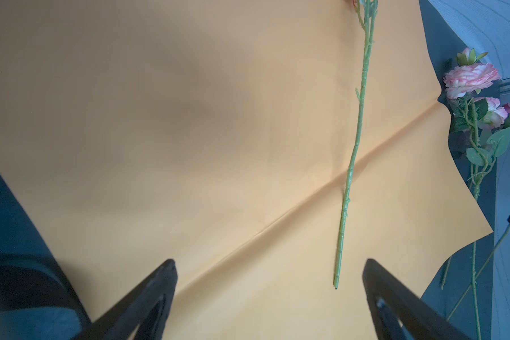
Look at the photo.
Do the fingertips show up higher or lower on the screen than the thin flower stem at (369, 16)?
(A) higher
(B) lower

B

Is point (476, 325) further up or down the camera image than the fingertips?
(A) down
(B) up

A

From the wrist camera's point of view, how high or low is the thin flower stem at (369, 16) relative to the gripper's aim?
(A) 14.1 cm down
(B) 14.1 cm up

B

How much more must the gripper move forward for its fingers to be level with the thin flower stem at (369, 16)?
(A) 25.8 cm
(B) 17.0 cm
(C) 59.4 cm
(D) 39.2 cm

A

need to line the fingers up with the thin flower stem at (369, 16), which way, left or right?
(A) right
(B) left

A

